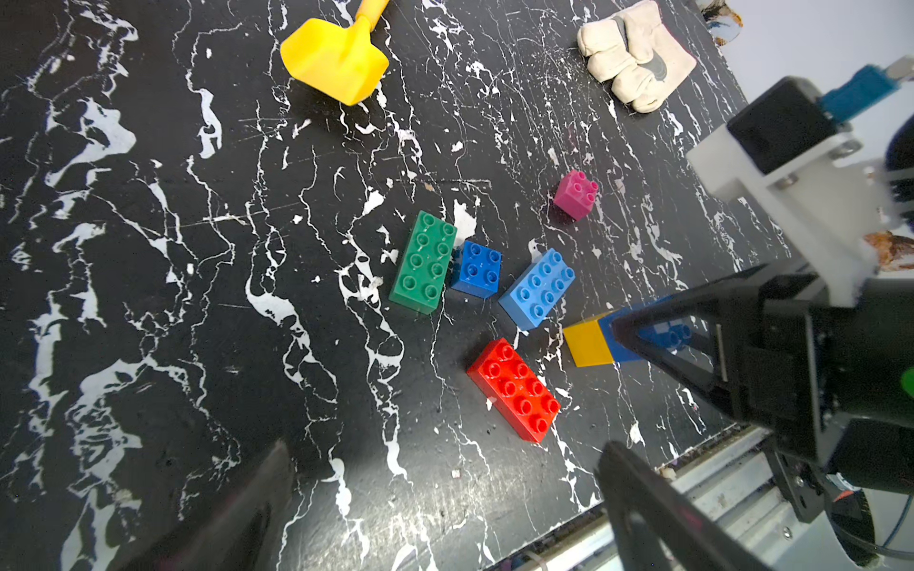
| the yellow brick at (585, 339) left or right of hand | right |
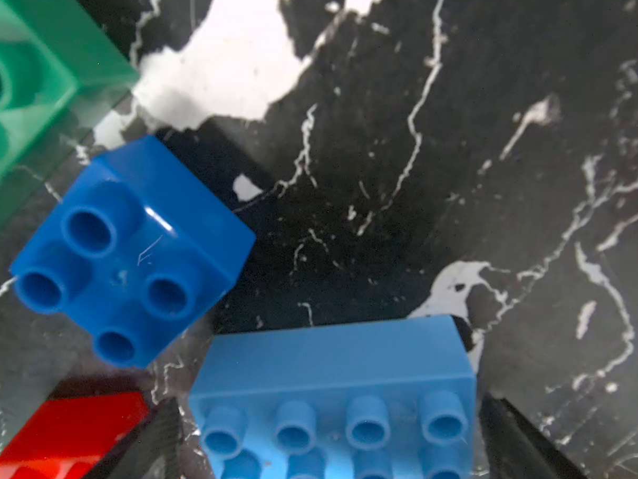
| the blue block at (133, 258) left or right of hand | left |
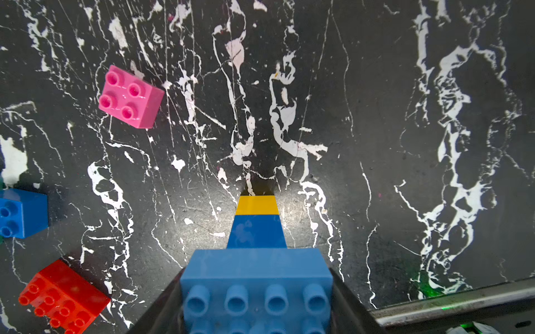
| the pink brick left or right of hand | left |
